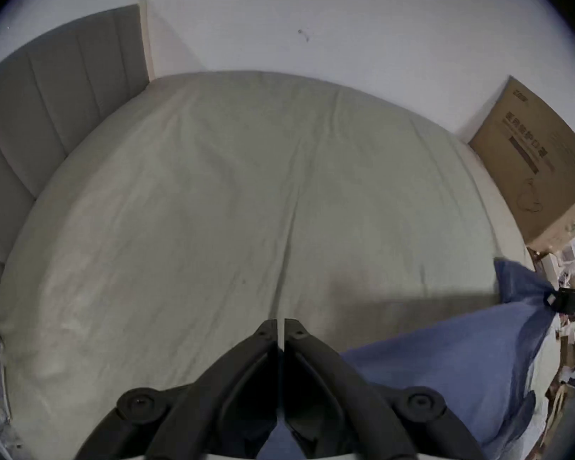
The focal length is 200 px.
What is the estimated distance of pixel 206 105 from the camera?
390mm

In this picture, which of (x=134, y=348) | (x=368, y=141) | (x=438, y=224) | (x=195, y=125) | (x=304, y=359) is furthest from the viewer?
(x=368, y=141)

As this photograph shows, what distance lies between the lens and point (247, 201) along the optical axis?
25.0 centimetres

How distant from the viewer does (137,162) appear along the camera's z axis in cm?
26.7

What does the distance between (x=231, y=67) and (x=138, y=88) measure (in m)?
0.354

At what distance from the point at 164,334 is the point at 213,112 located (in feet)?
1.377

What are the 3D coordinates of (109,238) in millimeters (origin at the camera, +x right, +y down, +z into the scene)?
(-228, 8, 192)

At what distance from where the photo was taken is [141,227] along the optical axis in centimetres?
20.8

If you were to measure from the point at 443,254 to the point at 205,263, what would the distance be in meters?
0.343

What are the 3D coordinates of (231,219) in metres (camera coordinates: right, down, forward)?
(-0.066, -0.013, 0.233)

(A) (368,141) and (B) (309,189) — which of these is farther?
(A) (368,141)

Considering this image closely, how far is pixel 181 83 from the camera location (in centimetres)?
49.2

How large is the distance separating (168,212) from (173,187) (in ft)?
0.144

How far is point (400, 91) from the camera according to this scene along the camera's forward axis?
1.991 ft

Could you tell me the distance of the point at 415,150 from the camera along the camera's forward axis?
0.427 metres

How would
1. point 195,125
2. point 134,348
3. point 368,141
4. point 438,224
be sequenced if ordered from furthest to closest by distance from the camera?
point 368,141, point 195,125, point 438,224, point 134,348

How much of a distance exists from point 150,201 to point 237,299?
179 millimetres

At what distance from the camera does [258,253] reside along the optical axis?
21.5 centimetres

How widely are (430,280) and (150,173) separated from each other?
0.441 metres

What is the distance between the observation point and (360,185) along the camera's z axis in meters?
0.302

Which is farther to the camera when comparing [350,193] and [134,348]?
[350,193]

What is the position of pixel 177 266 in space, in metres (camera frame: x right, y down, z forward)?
(-0.118, 0.038, 0.192)

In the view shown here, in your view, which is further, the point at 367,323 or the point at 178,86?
the point at 178,86
